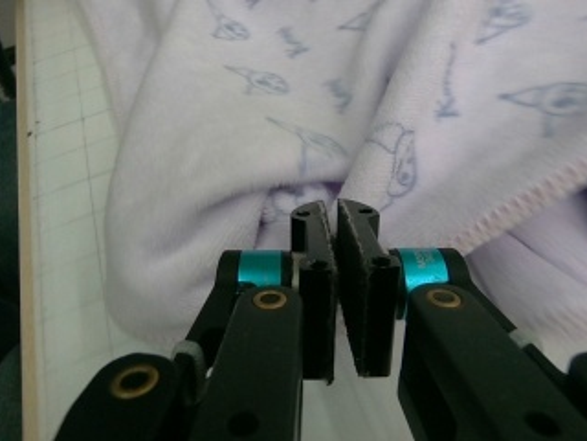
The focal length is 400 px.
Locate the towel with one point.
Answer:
(413, 101)

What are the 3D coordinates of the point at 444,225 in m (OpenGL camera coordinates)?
(0.048, -0.001, -0.127)

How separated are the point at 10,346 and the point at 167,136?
0.241m

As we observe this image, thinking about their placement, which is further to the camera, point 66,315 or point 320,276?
point 66,315

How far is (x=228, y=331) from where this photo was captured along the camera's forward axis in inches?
2.46

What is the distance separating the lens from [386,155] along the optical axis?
0.448 ft

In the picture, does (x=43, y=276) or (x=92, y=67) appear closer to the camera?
(x=43, y=276)

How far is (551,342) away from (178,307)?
0.113 m

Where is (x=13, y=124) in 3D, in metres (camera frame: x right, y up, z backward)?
(-0.235, 0.081, -0.329)

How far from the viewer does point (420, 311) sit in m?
0.067

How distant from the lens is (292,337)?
6.1 cm

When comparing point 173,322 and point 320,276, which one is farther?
point 173,322

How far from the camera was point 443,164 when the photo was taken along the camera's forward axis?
0.143 m

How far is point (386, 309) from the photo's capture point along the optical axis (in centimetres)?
8.0

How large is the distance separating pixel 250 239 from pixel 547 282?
0.099 meters

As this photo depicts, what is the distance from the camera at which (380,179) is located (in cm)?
13.3

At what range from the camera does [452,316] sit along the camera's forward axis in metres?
0.065
